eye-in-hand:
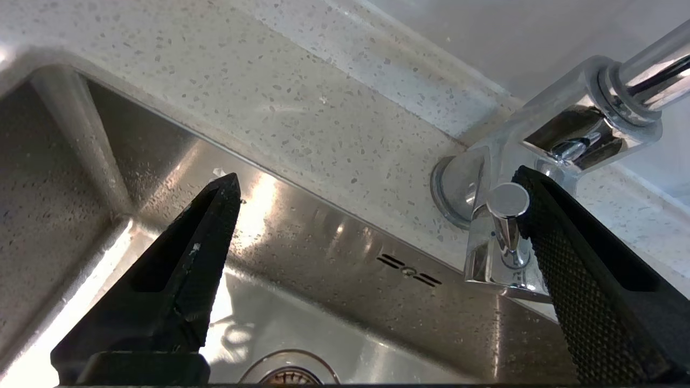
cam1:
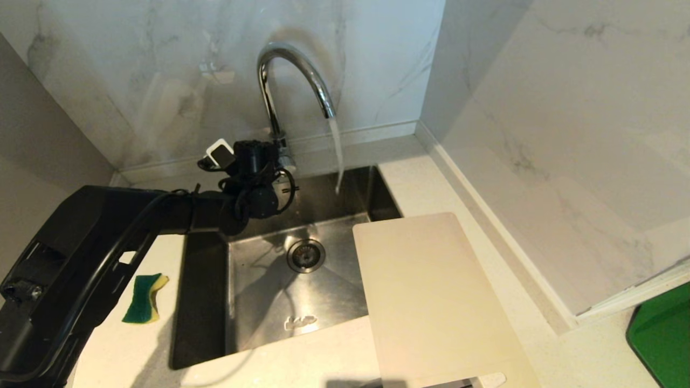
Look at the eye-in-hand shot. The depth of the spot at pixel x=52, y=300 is 30.7 cm.
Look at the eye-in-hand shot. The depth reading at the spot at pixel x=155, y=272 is 7.9 cm.
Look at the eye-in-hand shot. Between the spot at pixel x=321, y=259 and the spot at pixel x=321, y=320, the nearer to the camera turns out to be the spot at pixel x=321, y=259.
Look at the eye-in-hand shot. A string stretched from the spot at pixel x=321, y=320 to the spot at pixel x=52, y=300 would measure 24.7 cm.
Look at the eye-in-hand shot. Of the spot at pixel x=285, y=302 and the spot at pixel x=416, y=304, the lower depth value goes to the spot at pixel x=416, y=304.
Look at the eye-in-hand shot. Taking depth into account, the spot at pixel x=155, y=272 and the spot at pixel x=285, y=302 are 31.0 cm apart.
